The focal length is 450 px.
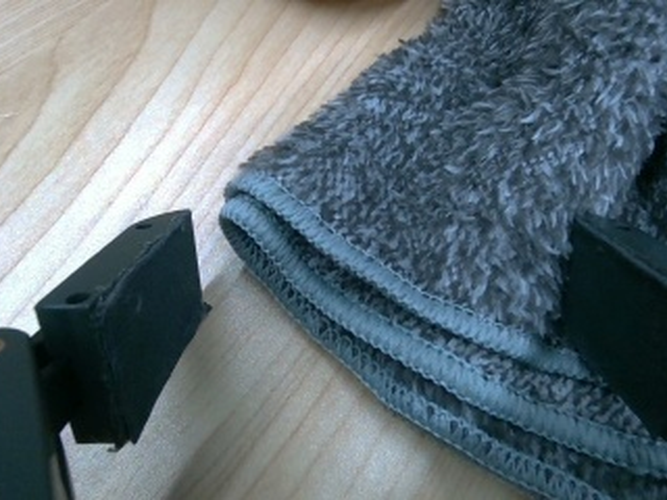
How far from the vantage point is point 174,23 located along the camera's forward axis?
0.468ft

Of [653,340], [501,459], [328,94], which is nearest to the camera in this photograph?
[653,340]

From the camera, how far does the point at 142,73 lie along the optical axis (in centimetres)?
13.4

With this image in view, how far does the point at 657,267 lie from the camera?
73 millimetres

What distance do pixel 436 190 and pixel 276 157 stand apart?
0.036 meters

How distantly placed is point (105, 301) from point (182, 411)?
4.8 centimetres

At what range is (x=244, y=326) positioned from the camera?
110mm

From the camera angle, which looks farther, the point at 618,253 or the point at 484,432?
the point at 484,432

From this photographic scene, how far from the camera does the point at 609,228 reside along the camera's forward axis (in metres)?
0.082

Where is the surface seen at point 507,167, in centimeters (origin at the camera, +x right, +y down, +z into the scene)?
(3.8, -1.8, 9.9)

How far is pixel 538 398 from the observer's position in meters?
0.092

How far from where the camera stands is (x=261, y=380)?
10.5cm

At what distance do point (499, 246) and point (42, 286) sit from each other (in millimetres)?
104

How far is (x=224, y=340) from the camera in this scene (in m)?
0.108

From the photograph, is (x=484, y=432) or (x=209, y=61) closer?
(x=484, y=432)

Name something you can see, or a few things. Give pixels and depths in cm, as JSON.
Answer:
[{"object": "cloth", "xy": [486, 157], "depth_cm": 9.8}]

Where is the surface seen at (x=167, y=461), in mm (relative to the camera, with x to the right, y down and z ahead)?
(-36, 46, 98)

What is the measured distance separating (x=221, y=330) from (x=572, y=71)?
0.102m
